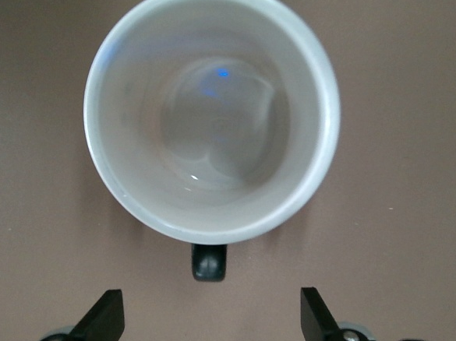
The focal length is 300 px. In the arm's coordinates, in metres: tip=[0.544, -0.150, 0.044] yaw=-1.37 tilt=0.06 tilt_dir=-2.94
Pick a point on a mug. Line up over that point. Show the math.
Mug: pixel (213, 112)
Going straight down, the gripper lands at: (216, 255)
Offset right in the picture ~ 0.001 m
Offset up in the picture ~ 0.098 m
Picture right, in the arm's axes = (cos(yaw), sin(yaw)) = (cos(-1.37), sin(-1.37)) = (0.199, -0.980)
Picture up, in the arm's axes = (-sin(yaw), cos(yaw)) = (0.980, 0.199)
Move = offset right * picture right + offset up * picture up = 0.001 * (0.199, -0.980) + 0.098 * (0.980, 0.199) = (0.096, 0.019) m
Goal = tip + move = (0.544, -0.150) + (0.096, 0.019) = (0.640, -0.131) m
Distance to move = sqrt(0.096**2 + 0.019**2) = 0.098 m
Lined up to begin with (within 0.02 m)? 0.098 >= 0.02, so no
